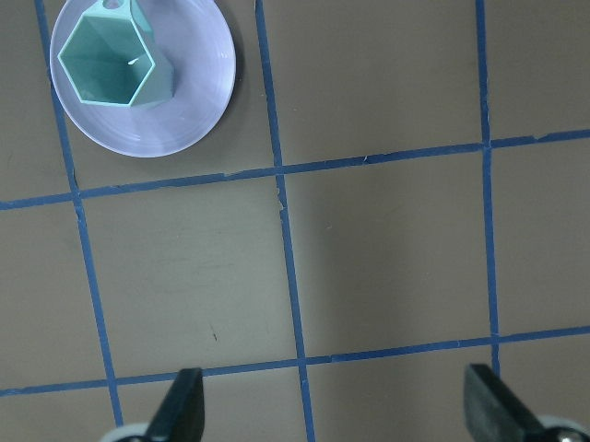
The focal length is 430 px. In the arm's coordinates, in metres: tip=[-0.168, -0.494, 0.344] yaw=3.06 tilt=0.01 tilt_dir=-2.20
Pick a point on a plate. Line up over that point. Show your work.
Plate: pixel (191, 29)
Going straight down, the gripper lands at: (309, 239)
Offset right in the image ~ -0.127 m
Offset up in the image ~ 0.239 m
Image right, in the arm's axes = (cos(yaw), sin(yaw)) = (cos(3.06), sin(3.06)) = (-0.997, 0.082)
Image up, in the arm's axes = (-sin(yaw), cos(yaw)) = (-0.082, -0.997)
Move = offset right * image right + offset up * image up = -0.127 * (-0.997, 0.082) + 0.239 * (-0.082, -0.997) = (0.107, -0.249) m
Target = tip + move = (-0.168, -0.494) + (0.107, -0.249) = (-0.061, -0.743) m
Distance to move = sqrt(0.107**2 + (-0.249)**2) = 0.271 m
Lined up before moving (within 0.02 m)? 0.271 >= 0.02, so no
